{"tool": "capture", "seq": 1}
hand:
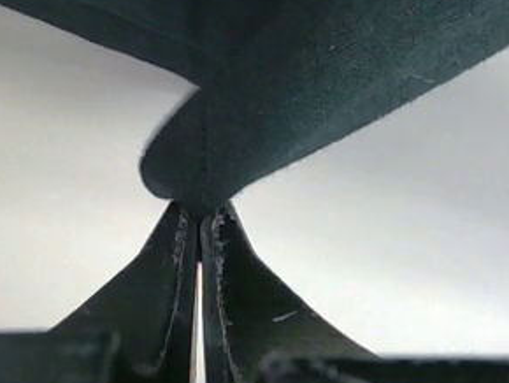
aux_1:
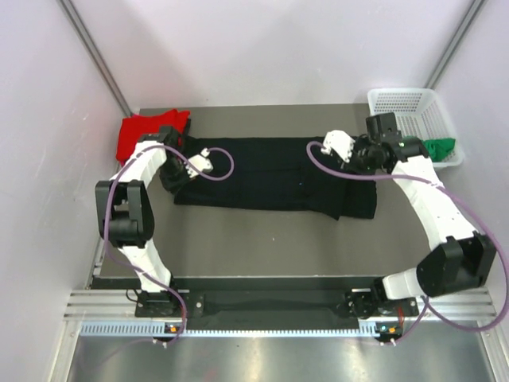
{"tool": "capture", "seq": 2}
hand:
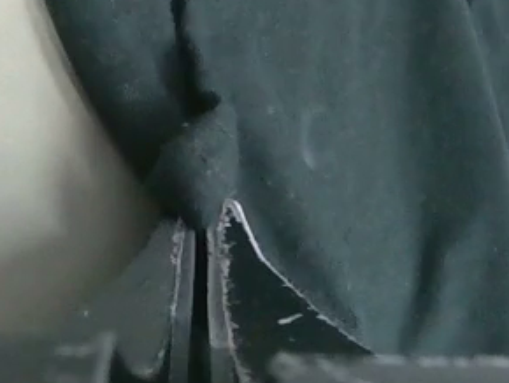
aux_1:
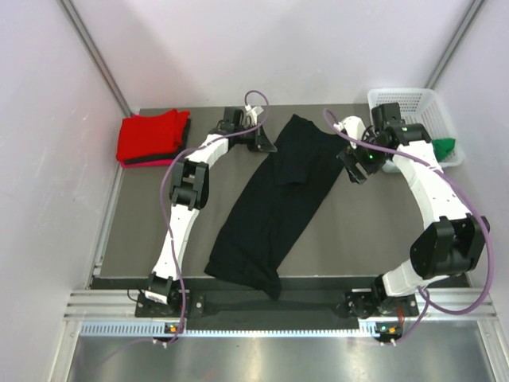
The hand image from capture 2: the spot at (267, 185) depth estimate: 6.7 inches
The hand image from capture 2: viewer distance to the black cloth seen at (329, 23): 7.6 inches
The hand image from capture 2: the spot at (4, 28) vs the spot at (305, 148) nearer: The spot at (4, 28)
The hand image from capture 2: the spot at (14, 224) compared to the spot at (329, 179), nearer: The spot at (14, 224)
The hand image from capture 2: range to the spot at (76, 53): 4.8 inches
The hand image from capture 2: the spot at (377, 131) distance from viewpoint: 8.7 inches
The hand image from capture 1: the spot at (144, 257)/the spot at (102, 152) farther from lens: The spot at (102, 152)
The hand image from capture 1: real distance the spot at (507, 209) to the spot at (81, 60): 6.0 inches
